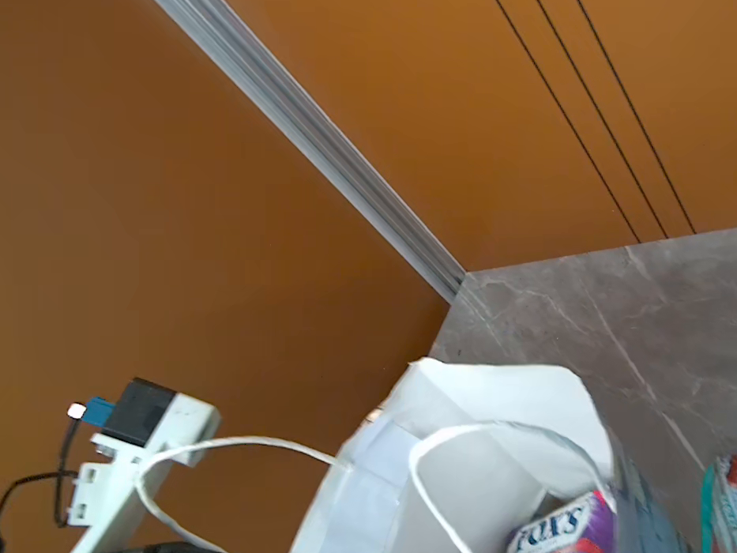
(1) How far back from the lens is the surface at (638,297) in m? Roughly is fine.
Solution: Maybe 0.58m.
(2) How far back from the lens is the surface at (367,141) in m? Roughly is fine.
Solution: Maybe 0.77m.
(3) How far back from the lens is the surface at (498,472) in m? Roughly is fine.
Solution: Maybe 0.41m.
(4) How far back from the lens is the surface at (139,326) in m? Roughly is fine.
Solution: Maybe 0.66m.
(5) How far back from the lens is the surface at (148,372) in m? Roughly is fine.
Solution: Maybe 0.66m.
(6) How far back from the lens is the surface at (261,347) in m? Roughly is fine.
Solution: Maybe 0.73m.
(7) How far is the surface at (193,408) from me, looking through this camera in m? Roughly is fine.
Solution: 0.33m or so.
